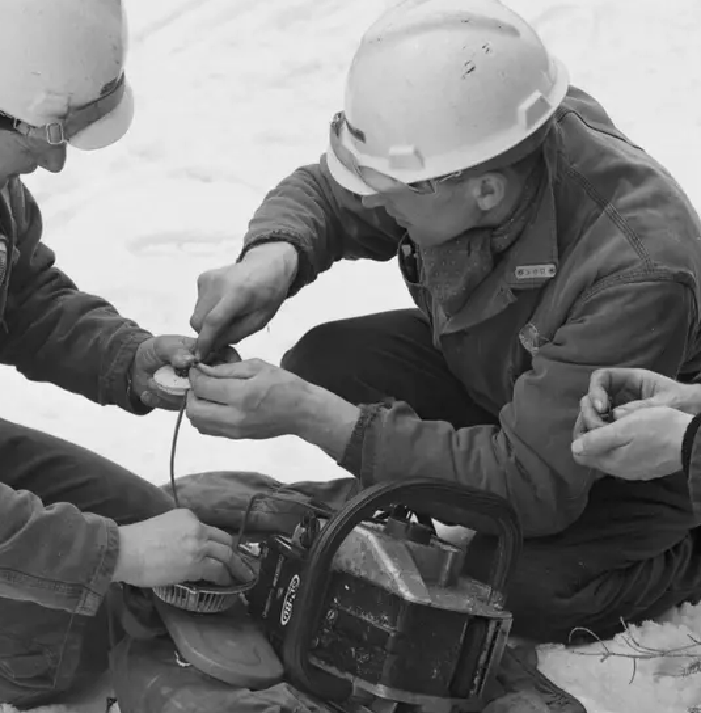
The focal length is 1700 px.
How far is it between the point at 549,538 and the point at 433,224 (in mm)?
696

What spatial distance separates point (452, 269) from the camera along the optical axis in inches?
135

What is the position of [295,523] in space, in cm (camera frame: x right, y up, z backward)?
(-11, -33, -345)

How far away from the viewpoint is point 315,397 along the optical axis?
330 cm

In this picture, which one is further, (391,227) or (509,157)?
(391,227)

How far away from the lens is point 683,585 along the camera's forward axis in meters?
3.66

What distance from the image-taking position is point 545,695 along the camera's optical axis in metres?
3.23

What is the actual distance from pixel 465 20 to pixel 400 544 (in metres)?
0.99

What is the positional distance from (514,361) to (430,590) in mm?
594

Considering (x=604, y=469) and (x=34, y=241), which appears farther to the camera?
(x=34, y=241)

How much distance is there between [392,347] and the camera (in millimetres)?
3859

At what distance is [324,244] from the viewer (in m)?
3.88

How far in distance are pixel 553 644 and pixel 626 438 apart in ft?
2.22

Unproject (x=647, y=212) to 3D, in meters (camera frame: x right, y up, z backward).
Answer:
(0.58, 0.28, -3.27)

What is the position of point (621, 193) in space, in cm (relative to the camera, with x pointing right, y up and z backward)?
(53, 32, -331)

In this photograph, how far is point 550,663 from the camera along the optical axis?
11.2 ft

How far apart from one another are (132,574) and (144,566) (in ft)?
0.09

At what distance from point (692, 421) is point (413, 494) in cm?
51

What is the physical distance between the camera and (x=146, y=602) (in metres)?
3.28

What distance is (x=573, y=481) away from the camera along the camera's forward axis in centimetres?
322
